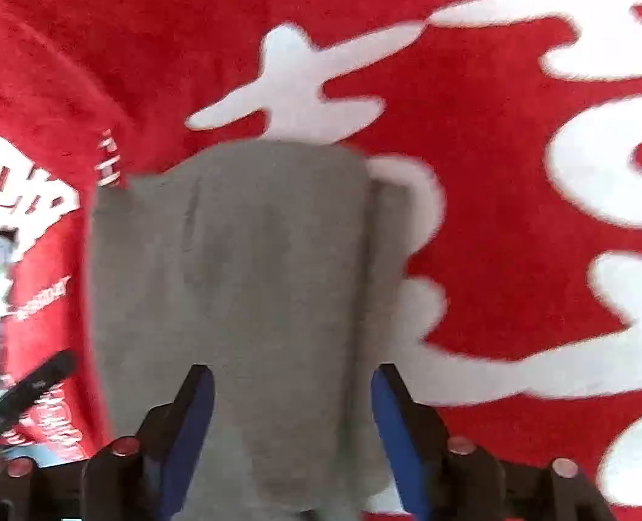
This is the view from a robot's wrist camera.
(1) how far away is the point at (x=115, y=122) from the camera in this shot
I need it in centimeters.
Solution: 31.5 cm.
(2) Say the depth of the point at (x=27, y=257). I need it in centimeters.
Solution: 54.2 cm.
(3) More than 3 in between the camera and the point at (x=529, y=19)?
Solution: Yes.
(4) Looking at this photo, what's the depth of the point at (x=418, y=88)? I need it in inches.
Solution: 7.1 in.
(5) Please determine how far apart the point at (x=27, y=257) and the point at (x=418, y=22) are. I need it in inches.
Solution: 28.0 in.
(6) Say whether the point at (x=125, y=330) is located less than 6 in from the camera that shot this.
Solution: No.
